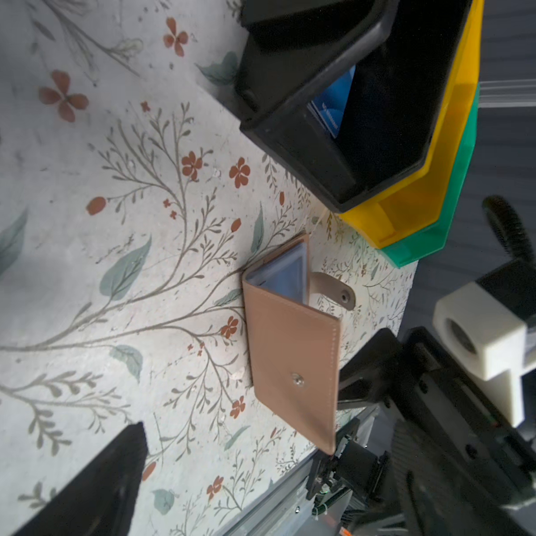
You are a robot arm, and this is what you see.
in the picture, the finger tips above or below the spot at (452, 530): above
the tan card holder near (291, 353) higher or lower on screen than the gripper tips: higher
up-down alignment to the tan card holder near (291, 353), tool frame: down 47 millimetres
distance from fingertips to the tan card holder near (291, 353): 104 millimetres
